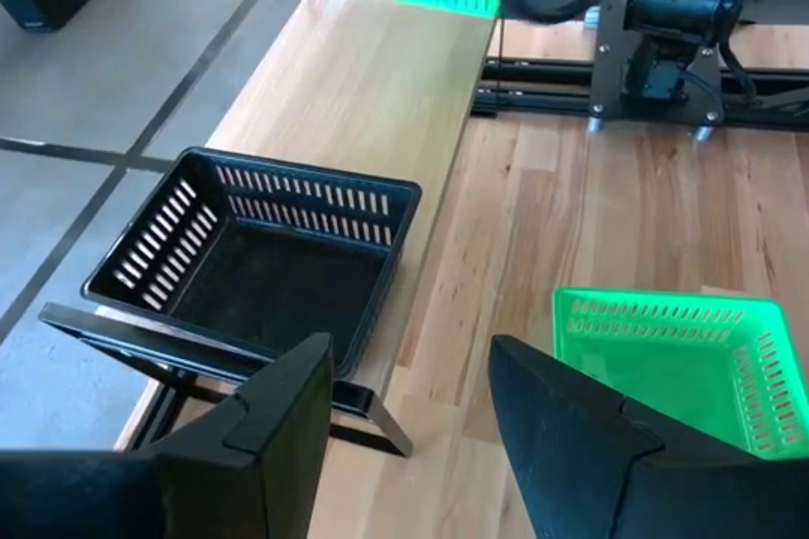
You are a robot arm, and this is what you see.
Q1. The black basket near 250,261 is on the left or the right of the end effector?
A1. left

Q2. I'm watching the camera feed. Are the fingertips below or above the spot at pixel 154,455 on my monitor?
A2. above

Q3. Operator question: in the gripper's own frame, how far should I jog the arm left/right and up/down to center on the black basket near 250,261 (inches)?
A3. left: 3.6 in, down: 1.7 in

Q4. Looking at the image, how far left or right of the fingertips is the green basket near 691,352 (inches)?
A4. right: 9.3 in

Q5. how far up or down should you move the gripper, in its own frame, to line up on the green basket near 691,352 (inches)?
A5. down: 5.2 in

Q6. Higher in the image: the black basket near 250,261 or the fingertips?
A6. the black basket near 250,261

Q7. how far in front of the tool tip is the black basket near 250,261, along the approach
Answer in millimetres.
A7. around 196 mm

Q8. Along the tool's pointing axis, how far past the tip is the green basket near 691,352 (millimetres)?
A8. around 239 mm

